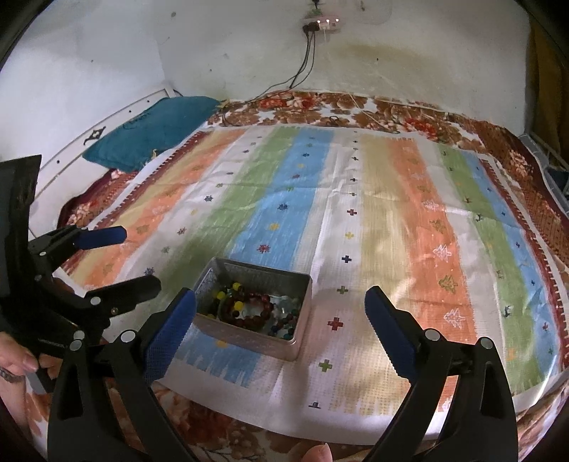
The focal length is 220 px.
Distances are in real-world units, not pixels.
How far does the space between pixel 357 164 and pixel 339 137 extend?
0.643 feet

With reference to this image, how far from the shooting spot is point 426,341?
62mm

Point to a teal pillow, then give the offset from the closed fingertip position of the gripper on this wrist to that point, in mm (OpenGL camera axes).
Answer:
[153,131], offset (-550, 462, -601)

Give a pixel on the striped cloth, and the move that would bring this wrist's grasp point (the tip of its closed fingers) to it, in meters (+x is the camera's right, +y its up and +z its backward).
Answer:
[355,213], offset (0.139, 0.074, -0.281)

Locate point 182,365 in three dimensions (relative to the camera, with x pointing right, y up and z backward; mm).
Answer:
(-134, -176, -227)

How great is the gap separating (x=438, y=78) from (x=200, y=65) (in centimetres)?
123.7

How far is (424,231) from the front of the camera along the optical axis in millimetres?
359

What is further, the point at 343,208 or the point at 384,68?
the point at 384,68

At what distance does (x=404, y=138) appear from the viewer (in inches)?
25.62

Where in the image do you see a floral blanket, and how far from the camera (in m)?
(355, 106), 0.812 m

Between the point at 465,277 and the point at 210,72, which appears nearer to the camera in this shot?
the point at 465,277

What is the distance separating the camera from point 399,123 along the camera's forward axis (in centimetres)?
70.9

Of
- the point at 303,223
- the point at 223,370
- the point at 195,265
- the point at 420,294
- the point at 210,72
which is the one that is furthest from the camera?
the point at 210,72

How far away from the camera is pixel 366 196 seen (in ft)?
1.449

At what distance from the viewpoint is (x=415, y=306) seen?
0.266 metres

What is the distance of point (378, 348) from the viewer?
0.753 ft

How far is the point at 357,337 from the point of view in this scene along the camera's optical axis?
244mm

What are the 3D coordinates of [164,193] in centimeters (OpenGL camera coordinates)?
(-33.5, 10.8, -54.2)

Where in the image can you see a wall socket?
(323, 24)

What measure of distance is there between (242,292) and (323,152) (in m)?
0.469

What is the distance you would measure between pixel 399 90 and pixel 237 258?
1.004 metres
